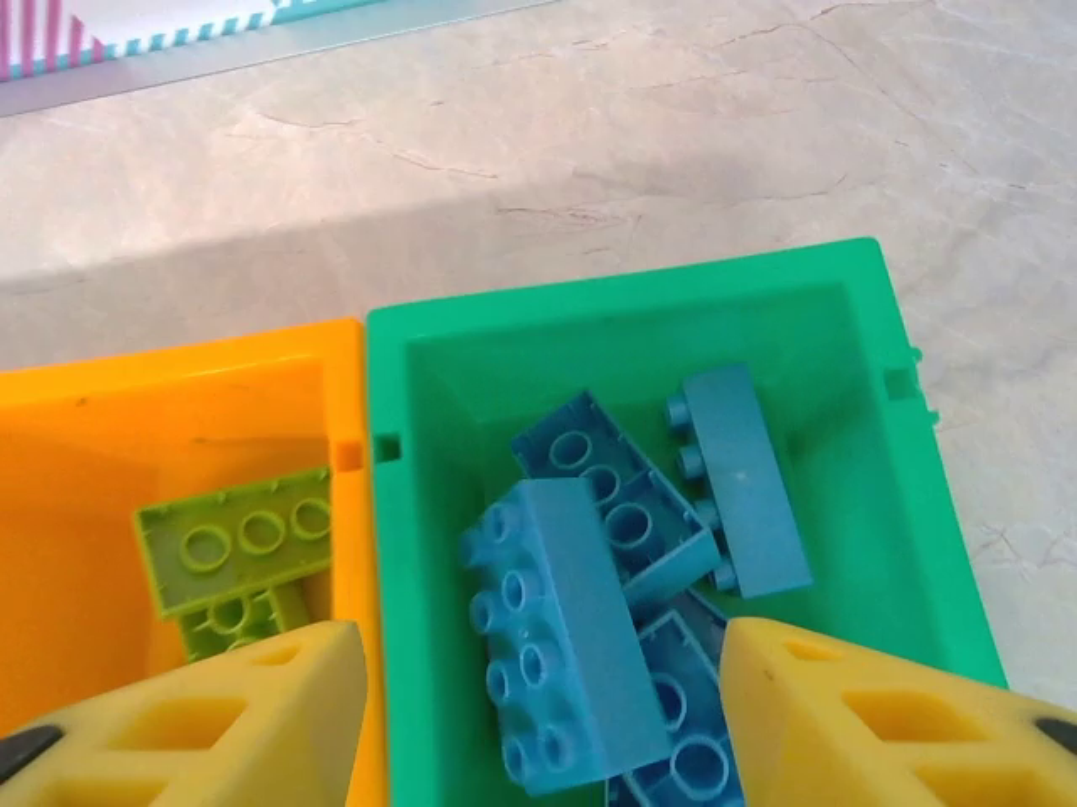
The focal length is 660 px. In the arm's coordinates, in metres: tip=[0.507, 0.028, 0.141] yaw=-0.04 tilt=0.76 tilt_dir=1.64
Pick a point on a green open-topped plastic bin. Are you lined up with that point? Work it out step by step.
Green open-topped plastic bin: at (623, 320)
Going straight down, the gripper lands at: (567, 637)
Gap right in the picture ≈ 0.015 m
Gap up in the picture ≈ 0.071 m
Picture right, in the arm's axes = (cos(yaw), sin(yaw)) = (cos(-0.04), sin(-0.04)) = (0.999, -0.040)
Picture up, in the arm's axes = (-sin(yaw), cos(yaw)) = (0.040, 0.999)
Move = gap right × picture right + gap up × picture up = 0.015 × (0.999, -0.040) + 0.071 × (0.040, 0.999) = (0.018, 0.070) m
New position = tip + move = (0.507, 0.028) + (0.018, 0.070) = (0.525, 0.098) m
Distance to move = √(0.018² + 0.070²) = 0.072 m
Lined up (within 0.02 m)? 0.072 ≥ 0.02, so no
